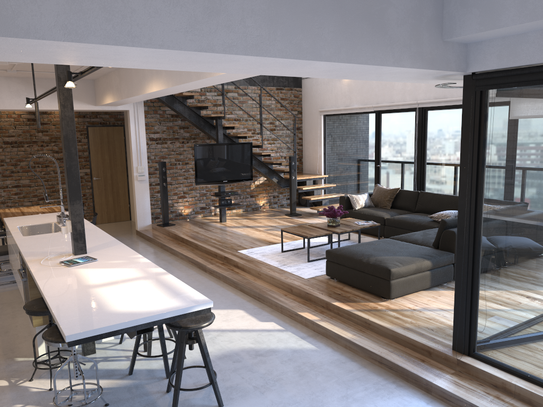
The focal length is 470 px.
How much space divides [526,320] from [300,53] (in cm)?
231

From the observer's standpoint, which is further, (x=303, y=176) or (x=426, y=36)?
(x=303, y=176)

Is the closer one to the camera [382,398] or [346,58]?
[346,58]

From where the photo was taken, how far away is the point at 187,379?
3.67 meters

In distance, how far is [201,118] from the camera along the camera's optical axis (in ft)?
29.2

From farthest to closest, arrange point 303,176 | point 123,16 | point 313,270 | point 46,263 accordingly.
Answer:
point 303,176, point 313,270, point 46,263, point 123,16

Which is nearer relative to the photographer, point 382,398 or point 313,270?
point 382,398

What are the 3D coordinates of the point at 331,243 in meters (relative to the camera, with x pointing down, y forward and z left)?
(0.44, 6.29, -0.80)

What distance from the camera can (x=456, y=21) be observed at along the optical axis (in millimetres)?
2867

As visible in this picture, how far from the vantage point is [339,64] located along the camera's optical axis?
2.59m

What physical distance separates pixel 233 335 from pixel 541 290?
8.61 feet

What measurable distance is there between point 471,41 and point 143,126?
6870 mm

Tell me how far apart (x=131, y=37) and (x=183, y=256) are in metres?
5.46

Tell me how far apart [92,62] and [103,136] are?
8278 millimetres

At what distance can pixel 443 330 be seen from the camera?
13.0 feet

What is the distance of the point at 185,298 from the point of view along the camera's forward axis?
2.86 m

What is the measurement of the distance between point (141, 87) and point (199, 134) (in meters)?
3.27

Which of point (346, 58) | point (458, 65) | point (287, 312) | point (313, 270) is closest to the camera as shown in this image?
point (346, 58)

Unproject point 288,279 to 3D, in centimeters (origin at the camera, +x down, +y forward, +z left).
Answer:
(80, 547, -19)

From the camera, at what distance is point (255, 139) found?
1014 centimetres

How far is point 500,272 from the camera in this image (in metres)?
3.26

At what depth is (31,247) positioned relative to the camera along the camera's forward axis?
4304 millimetres

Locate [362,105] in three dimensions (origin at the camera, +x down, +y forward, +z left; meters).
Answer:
(-2.05, 9.11, -1.76)
